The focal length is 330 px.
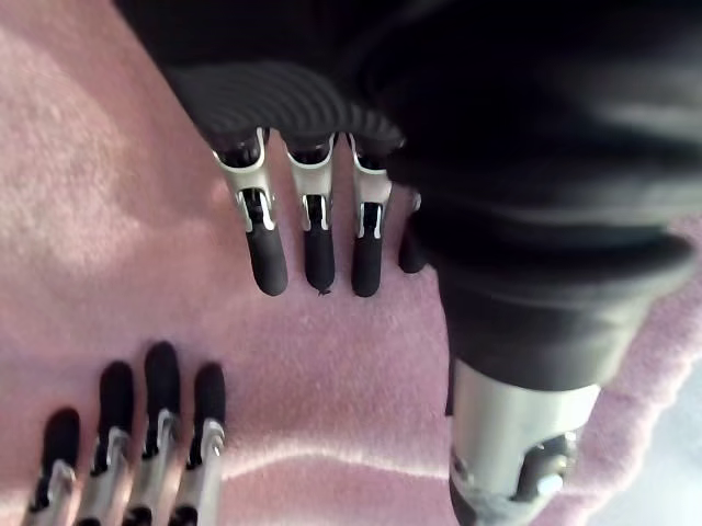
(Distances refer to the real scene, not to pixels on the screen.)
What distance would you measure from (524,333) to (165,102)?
0.543ft

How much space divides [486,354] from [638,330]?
0.380 feet

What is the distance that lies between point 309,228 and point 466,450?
96 mm

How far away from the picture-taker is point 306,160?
120 mm

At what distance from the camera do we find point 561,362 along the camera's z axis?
62 mm

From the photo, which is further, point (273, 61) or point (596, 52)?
point (273, 61)

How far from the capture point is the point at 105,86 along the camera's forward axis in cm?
14.2

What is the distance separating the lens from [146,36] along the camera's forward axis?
0.199 feet

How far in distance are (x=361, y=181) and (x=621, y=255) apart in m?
0.088

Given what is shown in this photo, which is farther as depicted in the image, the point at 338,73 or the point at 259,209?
the point at 259,209

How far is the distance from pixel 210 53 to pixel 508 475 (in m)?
0.109

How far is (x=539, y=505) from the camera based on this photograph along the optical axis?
0.267 feet

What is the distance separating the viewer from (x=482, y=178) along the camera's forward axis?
0.167 feet

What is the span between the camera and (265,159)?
12.1 cm

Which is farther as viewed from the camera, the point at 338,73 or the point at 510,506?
the point at 510,506

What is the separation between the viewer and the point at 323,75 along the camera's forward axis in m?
0.061

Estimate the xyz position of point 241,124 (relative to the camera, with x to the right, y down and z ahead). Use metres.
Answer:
(-0.028, -0.036, 0.080)

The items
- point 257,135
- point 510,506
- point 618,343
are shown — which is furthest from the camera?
point 257,135

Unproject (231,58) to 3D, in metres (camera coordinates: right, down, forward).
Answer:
(-0.024, -0.040, 0.062)

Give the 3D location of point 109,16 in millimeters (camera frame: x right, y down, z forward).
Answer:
(-103, -106, 135)

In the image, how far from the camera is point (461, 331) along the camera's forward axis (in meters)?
0.072

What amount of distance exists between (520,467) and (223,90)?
10.5 cm

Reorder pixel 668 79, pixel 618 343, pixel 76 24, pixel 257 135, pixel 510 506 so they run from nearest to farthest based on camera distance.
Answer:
pixel 668 79 < pixel 618 343 < pixel 510 506 < pixel 257 135 < pixel 76 24
